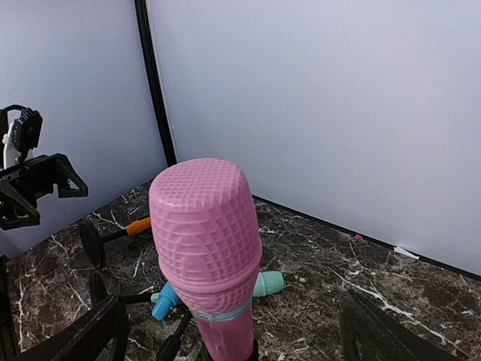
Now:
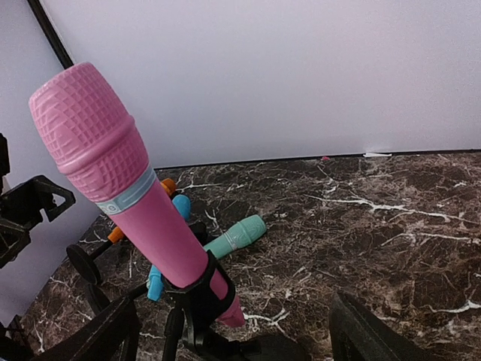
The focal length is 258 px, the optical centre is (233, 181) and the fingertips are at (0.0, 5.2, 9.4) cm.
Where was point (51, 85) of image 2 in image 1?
[200, 208]
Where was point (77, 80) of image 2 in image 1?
[233, 211]
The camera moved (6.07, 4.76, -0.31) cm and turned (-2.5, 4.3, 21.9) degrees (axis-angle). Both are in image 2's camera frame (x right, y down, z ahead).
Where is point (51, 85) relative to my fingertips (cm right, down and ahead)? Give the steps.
Same point in image 1: (200, 208)
Lens distortion: too large to triangulate
Depth by eye ~ 8.1 cm
Right of the camera ~ -7.3 cm
Down from the camera ~ -3.8 cm
From the fingertips = (right, down, depth) - fingertips = (-7.3, -3.8, 8.1) - (0.0, 5.2, 9.4) = (-7.3, -9.0, -1.3) cm
Is that point where the fingertips would close? no
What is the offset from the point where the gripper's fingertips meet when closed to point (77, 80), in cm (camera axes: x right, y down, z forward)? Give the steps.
Same point in image 1: (233, 211)
Lens distortion: too large to triangulate
Depth by eye ~ 8.7 cm
Right of the camera ~ -6.4 cm
Down from the camera ~ -4.1 cm
From the fingertips = (right, down, depth) - fingertips = (-6.4, -4.1, 8.7) - (0.0, 5.2, 9.4) = (-6.4, -9.3, -0.7) cm
Is that point where the fingertips would close? no
